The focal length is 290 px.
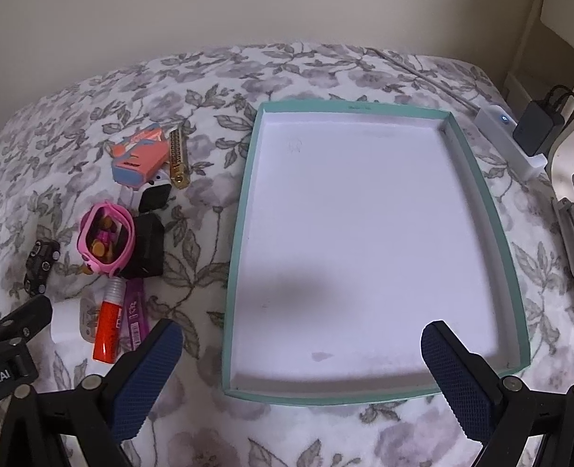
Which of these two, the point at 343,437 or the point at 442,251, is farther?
the point at 442,251

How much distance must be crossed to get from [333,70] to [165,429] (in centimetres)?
48.7

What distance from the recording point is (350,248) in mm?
238

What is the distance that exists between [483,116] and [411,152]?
14.4cm

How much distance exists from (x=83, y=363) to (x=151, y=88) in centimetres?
42.9

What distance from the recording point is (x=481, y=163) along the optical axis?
283 mm

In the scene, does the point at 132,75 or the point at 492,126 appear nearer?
the point at 492,126

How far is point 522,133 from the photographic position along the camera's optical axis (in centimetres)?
24.7

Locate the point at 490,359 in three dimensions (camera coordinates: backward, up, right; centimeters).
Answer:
(-17.7, -10.4, 16.6)

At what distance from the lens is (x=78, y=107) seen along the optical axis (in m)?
0.433

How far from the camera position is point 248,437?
16.9 cm

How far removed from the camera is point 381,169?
280 mm

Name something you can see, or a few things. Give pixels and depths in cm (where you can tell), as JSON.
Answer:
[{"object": "black adapter", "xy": [538, 124]}, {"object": "teal-rimmed white tray", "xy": [245, 207], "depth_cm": 23.9}]

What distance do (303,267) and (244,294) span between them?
0.171 ft

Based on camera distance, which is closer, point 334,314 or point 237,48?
point 334,314

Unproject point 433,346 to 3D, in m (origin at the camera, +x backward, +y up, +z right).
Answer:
(-0.091, -0.042, 0.054)

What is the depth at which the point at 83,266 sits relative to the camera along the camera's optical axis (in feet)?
0.822

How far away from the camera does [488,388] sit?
0.188 ft
